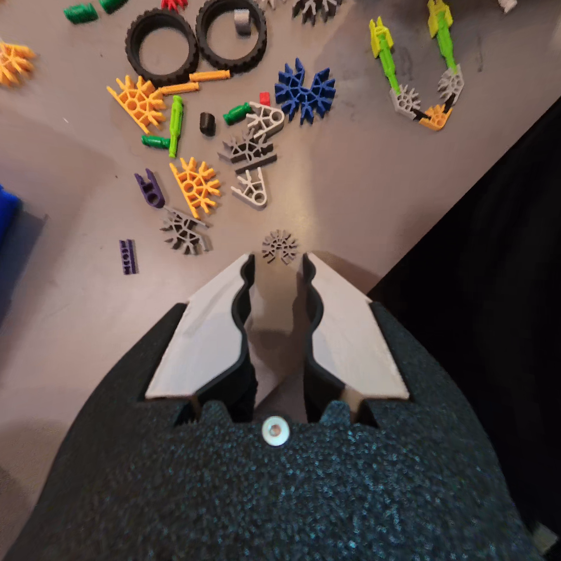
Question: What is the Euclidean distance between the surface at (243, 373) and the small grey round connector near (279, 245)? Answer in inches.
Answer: approximately 3.9 inches

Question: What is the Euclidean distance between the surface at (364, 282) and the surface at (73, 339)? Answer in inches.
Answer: approximately 7.7 inches

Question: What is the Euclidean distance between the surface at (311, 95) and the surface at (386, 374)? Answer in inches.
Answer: approximately 6.5 inches

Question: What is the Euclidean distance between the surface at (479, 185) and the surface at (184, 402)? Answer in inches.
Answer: approximately 8.6 inches

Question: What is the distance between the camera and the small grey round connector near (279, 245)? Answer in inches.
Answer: approximately 6.1 inches

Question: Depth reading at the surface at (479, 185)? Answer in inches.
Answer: approximately 6.5 inches

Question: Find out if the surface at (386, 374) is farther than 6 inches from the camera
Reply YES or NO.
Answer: NO

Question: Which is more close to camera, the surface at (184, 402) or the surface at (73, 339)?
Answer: the surface at (184, 402)

